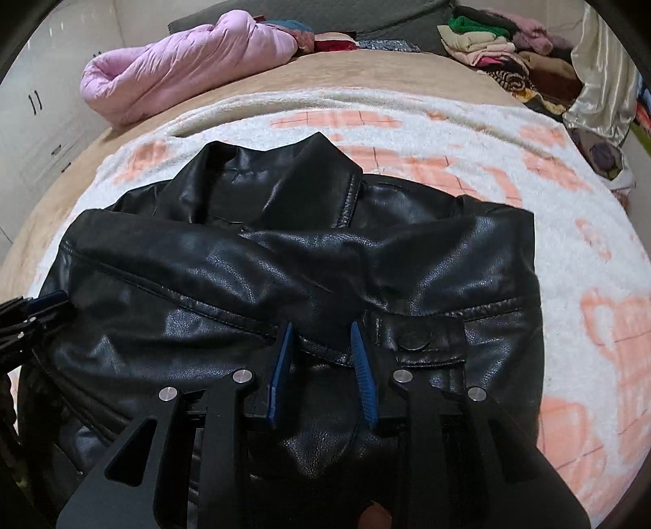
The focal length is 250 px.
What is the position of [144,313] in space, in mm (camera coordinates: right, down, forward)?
(-100, 26, 111)

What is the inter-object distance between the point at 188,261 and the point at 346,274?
80 mm

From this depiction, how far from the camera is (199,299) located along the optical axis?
0.365 ft

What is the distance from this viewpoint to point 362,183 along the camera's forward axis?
0.18 m

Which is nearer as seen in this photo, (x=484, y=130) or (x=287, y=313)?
(x=287, y=313)

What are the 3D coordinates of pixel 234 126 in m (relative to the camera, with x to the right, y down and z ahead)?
(-0.142, -0.222, 0.330)

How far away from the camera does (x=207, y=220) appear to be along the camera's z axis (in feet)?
0.59

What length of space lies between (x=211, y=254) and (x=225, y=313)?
0.098 feet

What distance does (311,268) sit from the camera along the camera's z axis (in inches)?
4.55

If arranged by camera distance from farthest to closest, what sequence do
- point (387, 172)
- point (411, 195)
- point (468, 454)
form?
point (387, 172) → point (411, 195) → point (468, 454)

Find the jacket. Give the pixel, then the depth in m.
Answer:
[284, 265], 0.112 m

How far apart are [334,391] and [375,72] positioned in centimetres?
78.9

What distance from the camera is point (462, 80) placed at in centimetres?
53.6

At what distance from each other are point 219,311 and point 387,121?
31.8 cm

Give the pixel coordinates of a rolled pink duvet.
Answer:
(183,61)

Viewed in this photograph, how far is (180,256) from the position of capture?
0.12 metres

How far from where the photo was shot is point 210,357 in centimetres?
10.2

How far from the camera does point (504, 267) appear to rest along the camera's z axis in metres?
0.10

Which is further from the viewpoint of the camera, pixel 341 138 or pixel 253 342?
pixel 341 138
